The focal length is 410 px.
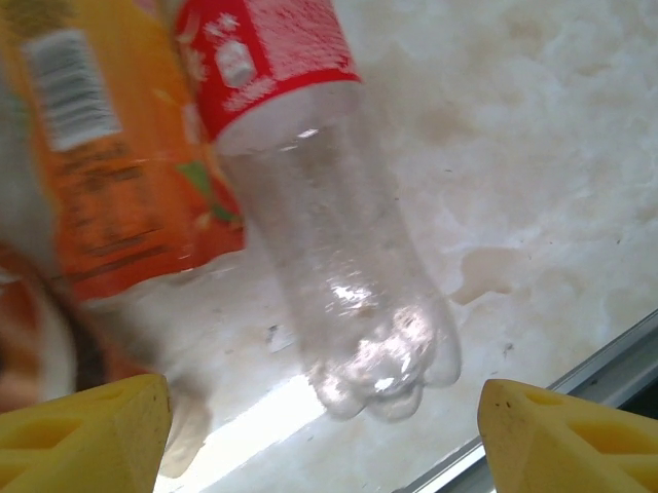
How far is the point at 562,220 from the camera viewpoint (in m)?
0.215

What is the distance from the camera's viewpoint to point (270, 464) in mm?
192

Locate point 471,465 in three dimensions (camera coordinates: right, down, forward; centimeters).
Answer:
(7.8, 11.3, 21.0)

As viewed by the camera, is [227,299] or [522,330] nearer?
[227,299]

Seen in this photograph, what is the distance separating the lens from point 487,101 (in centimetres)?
20.5

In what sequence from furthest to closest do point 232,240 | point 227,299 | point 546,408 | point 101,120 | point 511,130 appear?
point 511,130 > point 227,299 > point 232,240 > point 101,120 > point 546,408

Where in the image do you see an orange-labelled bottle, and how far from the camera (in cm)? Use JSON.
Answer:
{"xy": [114, 174], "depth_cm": 11.8}

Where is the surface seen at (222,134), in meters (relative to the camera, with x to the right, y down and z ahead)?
(-0.035, -0.041, 0.142)

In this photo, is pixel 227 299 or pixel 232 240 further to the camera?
pixel 227 299

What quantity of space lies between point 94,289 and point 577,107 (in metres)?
0.243

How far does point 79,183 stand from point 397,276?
0.140 metres

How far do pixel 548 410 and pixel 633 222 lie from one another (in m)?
0.205

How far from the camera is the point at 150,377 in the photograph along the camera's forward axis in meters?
0.087

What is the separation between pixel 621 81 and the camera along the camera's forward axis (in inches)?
8.62

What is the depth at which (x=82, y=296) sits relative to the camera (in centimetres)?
12.8

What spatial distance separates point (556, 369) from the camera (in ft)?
0.717

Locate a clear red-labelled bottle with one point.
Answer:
[329,257]

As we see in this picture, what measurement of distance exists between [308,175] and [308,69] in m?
0.064

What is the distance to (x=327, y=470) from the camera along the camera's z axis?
7.77 inches
